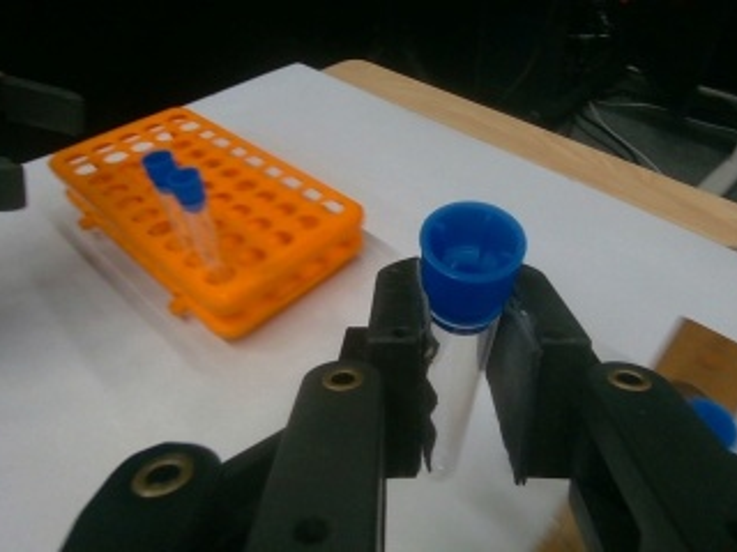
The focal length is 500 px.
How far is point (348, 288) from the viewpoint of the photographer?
35.7 cm

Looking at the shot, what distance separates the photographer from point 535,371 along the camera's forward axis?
0.234ft

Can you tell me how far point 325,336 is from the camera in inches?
12.88

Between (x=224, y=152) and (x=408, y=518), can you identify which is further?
(x=224, y=152)

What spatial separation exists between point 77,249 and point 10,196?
0.581 feet

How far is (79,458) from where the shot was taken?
279 millimetres

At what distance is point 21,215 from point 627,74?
216.8 cm

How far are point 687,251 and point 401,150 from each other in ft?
0.87

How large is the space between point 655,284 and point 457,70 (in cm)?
141.0

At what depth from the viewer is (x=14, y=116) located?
31.6cm

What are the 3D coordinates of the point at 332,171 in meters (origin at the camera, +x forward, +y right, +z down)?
(0.467, -0.032, -0.097)

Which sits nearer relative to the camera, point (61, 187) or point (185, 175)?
point (185, 175)

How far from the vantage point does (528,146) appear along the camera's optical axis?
0.52m

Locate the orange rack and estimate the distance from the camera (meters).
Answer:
[231, 217], 0.347 meters

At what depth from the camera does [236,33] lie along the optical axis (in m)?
1.25

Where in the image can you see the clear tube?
(470,286)

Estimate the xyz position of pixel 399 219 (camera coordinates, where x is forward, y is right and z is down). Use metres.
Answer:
(0.410, 0.026, -0.046)

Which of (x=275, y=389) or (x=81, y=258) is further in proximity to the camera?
(x=81, y=258)

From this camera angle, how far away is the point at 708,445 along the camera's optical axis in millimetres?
54
